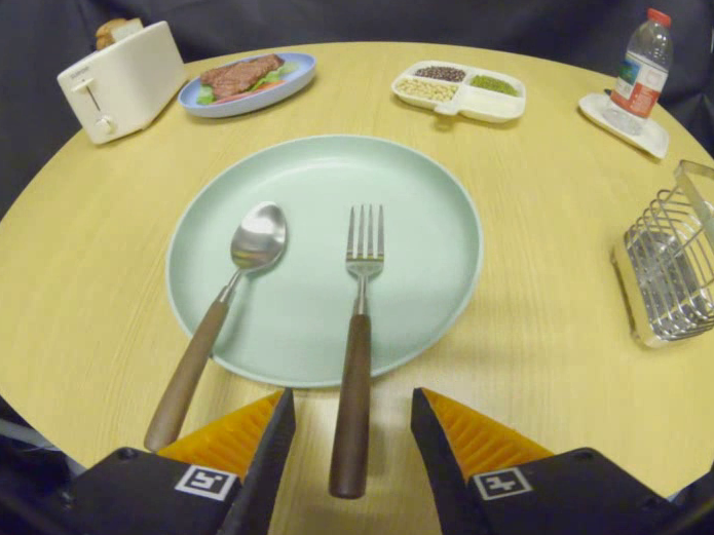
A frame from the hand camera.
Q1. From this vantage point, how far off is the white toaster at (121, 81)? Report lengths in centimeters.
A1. about 27.0 cm

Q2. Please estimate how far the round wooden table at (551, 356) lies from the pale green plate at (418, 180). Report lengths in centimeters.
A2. about 17.7 cm

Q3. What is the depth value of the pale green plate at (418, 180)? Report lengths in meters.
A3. about 0.247 m

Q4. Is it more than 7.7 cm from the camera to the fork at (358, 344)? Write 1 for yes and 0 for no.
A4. 1

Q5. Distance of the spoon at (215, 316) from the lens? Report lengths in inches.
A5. about 6.7 in

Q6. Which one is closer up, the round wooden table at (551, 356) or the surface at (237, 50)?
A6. the round wooden table at (551, 356)

